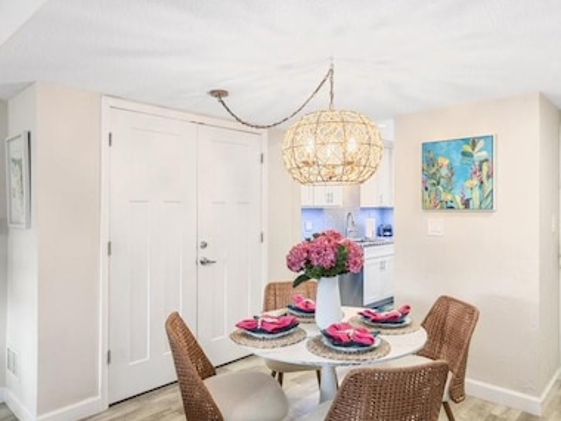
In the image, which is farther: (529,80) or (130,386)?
(130,386)

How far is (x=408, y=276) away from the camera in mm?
3419

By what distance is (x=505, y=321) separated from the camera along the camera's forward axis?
2918mm

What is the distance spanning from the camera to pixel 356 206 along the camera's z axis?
6.05m

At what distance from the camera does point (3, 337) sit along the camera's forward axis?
3069 millimetres

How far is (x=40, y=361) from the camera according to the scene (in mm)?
2632

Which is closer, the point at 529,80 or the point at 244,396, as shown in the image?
the point at 244,396

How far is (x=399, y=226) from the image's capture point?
348 centimetres

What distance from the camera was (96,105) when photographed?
289 cm

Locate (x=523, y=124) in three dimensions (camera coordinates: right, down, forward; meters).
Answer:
(1.66, -0.59, 2.82)

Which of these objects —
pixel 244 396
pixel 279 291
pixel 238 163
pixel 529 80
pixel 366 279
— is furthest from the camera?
pixel 366 279

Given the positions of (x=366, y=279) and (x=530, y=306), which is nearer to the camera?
(x=530, y=306)

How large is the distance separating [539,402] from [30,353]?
3.34 meters

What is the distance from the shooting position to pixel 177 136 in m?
3.33

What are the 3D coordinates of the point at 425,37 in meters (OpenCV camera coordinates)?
(0.67, -0.79, 1.89)

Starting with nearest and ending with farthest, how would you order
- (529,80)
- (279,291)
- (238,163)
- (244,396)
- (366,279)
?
(244,396) < (529,80) < (279,291) < (238,163) < (366,279)

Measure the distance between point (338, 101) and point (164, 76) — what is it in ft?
4.10

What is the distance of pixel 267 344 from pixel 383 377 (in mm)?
666

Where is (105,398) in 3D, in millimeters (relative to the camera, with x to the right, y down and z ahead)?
(-1202, 1290, 2926)

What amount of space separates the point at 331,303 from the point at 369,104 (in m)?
1.62

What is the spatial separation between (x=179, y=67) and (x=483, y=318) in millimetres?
2675

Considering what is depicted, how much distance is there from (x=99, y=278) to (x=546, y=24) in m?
2.92

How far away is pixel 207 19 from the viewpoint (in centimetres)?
173
